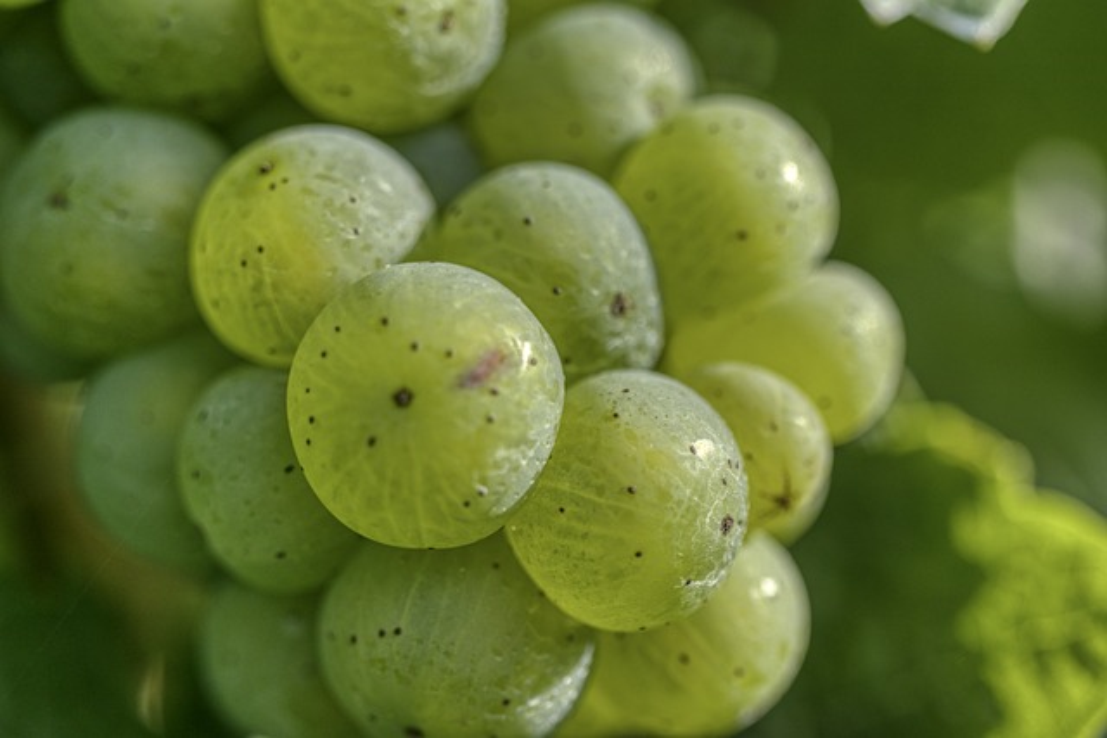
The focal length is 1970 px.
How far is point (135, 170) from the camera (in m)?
0.119
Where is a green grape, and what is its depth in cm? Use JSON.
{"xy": [424, 405], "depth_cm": 9.8}
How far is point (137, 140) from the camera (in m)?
0.121
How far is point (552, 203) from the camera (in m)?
0.112
